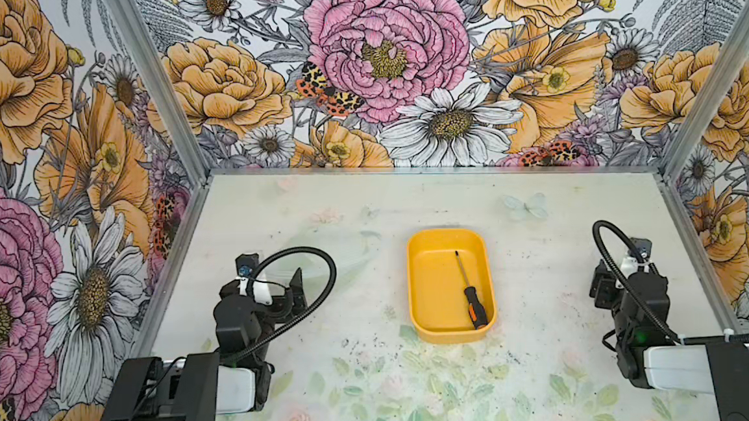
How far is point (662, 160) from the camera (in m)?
1.269
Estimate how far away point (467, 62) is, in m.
1.053
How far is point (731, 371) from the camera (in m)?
0.492
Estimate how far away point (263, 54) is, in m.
1.032
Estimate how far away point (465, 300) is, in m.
0.995
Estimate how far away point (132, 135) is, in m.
0.988
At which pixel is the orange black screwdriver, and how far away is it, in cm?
(479, 320), 94.5 cm
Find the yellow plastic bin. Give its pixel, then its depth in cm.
(438, 307), 98.4 cm
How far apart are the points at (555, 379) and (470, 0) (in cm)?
73.2
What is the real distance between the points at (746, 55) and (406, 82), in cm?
69.2
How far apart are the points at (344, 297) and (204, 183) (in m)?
0.515
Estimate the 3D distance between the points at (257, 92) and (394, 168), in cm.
38.2
